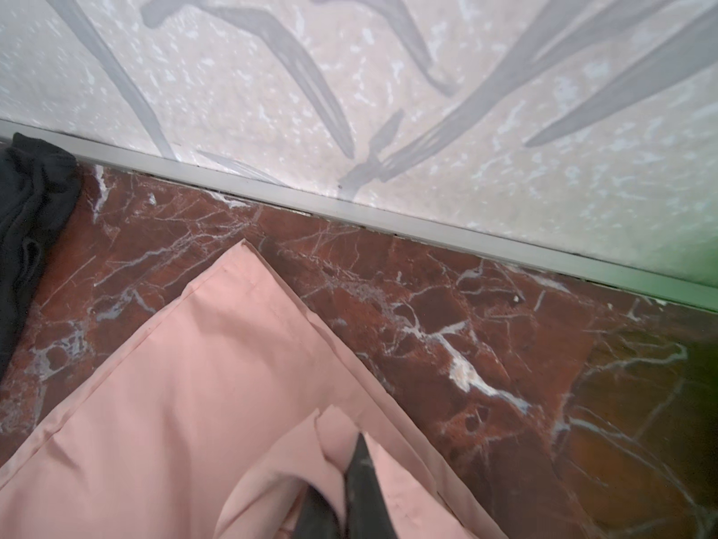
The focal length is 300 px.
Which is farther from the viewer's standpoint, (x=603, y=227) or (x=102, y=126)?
(x=102, y=126)

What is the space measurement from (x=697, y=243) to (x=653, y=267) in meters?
0.042

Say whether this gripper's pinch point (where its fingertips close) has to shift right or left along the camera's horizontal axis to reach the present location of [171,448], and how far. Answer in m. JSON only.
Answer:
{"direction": "left", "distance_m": 0.132}

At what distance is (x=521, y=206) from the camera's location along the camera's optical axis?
277 millimetres

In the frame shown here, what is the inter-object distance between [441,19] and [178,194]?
0.266 meters

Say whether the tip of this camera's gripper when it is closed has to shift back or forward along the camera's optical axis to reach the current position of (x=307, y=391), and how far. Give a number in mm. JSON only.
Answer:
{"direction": "forward", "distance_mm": 143}

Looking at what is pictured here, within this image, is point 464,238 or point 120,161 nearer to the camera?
point 464,238

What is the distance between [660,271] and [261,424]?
1.259 ft

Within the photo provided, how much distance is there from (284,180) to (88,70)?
0.608 ft

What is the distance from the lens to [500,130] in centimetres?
21.8

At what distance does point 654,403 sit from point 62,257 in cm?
52.2

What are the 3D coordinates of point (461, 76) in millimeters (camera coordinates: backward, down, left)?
(-191, -111, -62)

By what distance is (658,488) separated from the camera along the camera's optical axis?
23.3 centimetres

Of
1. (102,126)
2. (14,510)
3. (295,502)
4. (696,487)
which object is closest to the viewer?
(295,502)

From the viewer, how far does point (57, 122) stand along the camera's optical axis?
320 mm

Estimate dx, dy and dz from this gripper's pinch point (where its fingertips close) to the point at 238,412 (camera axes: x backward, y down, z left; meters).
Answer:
(-0.133, 0.052, 0.086)

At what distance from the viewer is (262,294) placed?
25.9 cm

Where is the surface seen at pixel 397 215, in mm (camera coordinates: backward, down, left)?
(-306, -50, -37)

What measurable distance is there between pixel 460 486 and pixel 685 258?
274 mm

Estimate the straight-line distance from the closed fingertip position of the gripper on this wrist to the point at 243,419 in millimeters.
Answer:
165

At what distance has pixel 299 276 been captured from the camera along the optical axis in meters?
0.272

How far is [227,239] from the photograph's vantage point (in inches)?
11.07

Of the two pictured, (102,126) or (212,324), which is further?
(102,126)

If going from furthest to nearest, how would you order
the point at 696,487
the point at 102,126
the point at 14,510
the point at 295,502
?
the point at 102,126 > the point at 696,487 > the point at 14,510 > the point at 295,502

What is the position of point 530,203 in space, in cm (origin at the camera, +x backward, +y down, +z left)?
(-27.2, -5.3, -14.7)

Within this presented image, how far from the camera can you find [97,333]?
24.6cm

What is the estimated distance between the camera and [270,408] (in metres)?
0.229
